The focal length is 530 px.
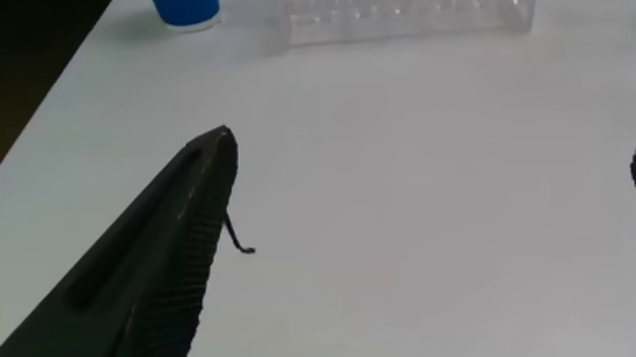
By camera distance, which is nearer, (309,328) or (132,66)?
(309,328)

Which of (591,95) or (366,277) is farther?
(591,95)

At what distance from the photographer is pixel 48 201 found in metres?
0.393

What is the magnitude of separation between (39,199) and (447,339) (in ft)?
0.973

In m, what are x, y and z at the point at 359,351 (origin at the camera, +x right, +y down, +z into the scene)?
(0.023, 0.090, 0.277)

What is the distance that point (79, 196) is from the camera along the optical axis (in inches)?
15.45

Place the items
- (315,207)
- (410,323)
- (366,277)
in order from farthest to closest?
(315,207) > (366,277) > (410,323)

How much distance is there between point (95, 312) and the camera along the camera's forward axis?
78mm

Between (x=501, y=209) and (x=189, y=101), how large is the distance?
271mm

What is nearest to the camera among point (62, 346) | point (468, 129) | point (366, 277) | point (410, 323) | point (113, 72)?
point (62, 346)

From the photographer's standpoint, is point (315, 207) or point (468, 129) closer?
point (315, 207)

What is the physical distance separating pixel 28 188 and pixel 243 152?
154 mm

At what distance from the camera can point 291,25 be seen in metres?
0.487

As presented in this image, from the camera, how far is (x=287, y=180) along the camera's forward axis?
1.224 ft

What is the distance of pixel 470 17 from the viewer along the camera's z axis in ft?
1.568

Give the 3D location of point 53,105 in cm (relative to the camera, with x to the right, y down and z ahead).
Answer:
(-22.3, -6.3, 47.9)

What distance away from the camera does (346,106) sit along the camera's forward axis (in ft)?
1.388

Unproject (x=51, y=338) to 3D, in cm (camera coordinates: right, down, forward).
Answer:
(-3.4, 2.1, 7.4)

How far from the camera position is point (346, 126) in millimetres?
406

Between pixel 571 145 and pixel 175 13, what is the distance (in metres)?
0.386

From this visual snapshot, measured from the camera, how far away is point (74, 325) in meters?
0.075

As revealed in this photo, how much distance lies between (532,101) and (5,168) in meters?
0.405

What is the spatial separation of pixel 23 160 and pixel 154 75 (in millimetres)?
127
